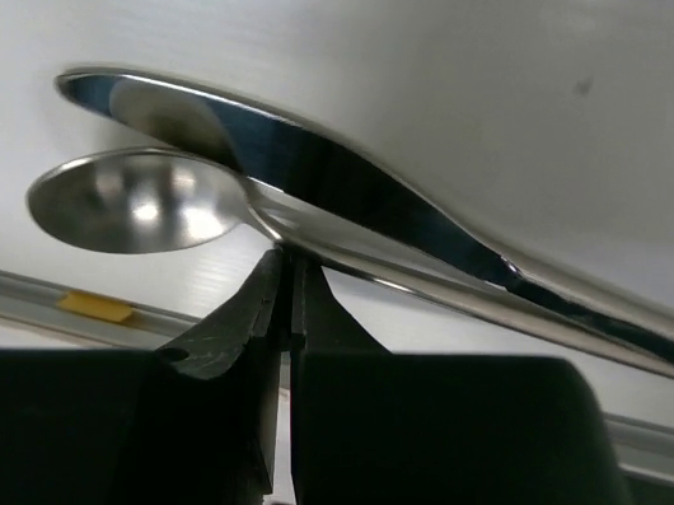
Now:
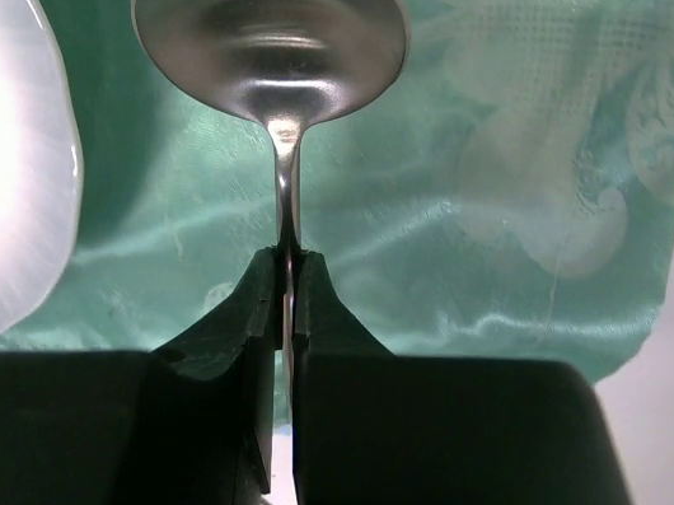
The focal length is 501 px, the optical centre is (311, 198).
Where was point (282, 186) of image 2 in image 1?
moved
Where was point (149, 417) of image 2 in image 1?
on the gripper
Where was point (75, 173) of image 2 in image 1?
out of view
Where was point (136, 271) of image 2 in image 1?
out of view
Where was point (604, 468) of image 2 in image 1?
on the gripper
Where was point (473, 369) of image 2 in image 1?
on the gripper
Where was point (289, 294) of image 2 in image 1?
on the gripper
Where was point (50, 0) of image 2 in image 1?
out of view
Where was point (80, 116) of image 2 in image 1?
out of view
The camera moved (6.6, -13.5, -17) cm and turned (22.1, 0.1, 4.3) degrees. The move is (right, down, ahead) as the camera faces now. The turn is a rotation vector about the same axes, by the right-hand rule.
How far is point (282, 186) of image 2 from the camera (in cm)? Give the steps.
Match in image 1: it moved, so can't triangulate
Depth ≈ 12.0 cm
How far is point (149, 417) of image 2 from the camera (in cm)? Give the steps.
Match in image 1: it moves with the camera, so can't triangulate
Depth ≈ 3.7 cm
